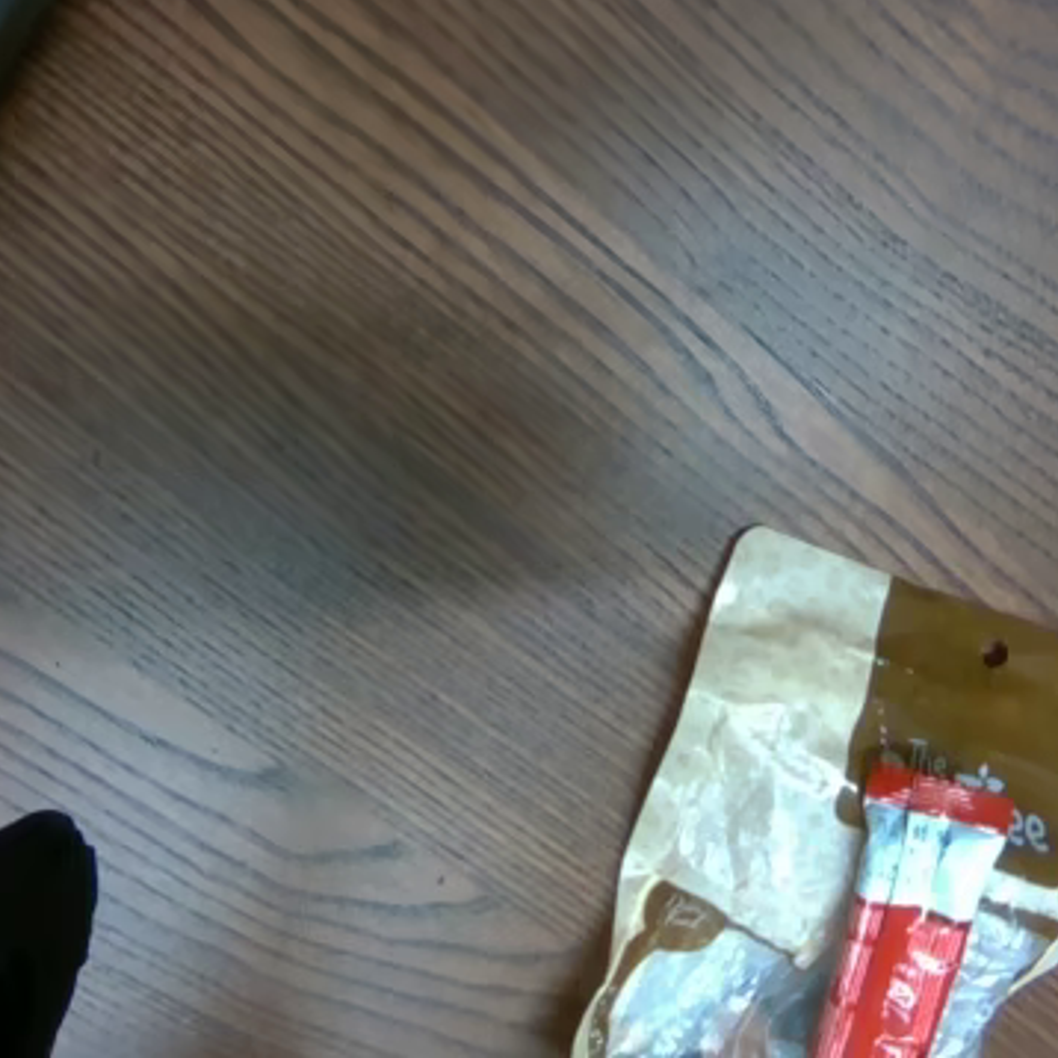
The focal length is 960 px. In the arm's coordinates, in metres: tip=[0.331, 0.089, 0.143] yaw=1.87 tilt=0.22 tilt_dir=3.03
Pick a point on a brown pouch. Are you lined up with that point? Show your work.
Brown pouch: at (861, 669)
Where the gripper would land: (528, 514)
Error right in the picture ≈ 0.086 m
Error up in the picture ≈ -0.040 m
Picture right, in the arm's axes = (cos(yaw), sin(yaw)) = (cos(1.87), sin(1.87)) = (-0.295, 0.956)
Picture up, in the arm's axes = (-sin(yaw), cos(yaw)) = (-0.956, -0.295)
Move = error right × picture right + error up × picture up = 0.086 × (-0.295, 0.956) + (-0.040) × (-0.956, -0.295) = (0.013, 0.094) m
Target = tip + move = (0.331, 0.089) + (0.013, 0.094) = (0.344, 0.183) m
Length of the move = √(0.013² + 0.094²) = 0.095 m
Lined up (within 0.02 m)? 0.095 ≥ 0.02, so no
